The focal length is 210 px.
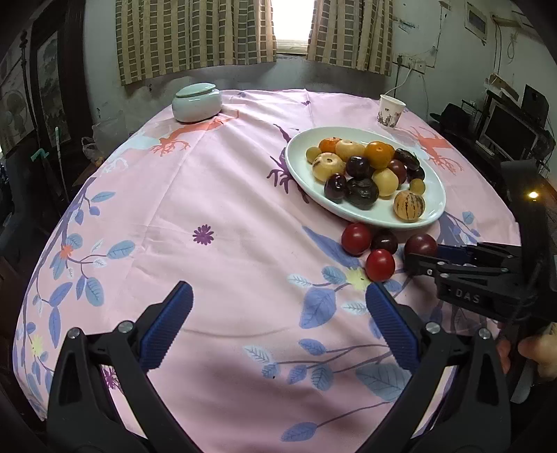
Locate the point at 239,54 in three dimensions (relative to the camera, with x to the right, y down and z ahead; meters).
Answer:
(-0.193, -0.822, 0.813)

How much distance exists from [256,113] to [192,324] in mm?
490

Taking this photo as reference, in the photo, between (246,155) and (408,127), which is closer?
(246,155)

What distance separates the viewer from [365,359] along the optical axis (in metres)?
0.139

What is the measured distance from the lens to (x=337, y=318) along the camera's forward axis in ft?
0.546

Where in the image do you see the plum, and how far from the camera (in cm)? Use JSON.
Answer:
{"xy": [420, 244], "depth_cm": 18.7}

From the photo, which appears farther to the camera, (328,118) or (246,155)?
(328,118)

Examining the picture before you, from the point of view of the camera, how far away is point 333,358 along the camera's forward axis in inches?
5.60

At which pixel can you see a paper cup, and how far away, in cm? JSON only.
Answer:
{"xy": [390, 111], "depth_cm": 43.5}

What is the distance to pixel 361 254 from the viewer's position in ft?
0.709

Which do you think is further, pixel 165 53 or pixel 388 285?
pixel 165 53

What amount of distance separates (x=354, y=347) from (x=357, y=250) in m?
0.097

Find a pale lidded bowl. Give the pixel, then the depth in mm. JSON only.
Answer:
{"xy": [196, 102], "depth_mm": 437}

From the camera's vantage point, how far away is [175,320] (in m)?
0.084

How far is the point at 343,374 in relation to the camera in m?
0.132

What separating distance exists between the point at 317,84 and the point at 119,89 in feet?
4.086

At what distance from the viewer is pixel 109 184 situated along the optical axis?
0.285 metres

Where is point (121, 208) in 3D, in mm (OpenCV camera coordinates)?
(-228, -18, 250)

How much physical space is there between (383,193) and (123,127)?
3.843 feet

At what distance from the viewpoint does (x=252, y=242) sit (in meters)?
0.225
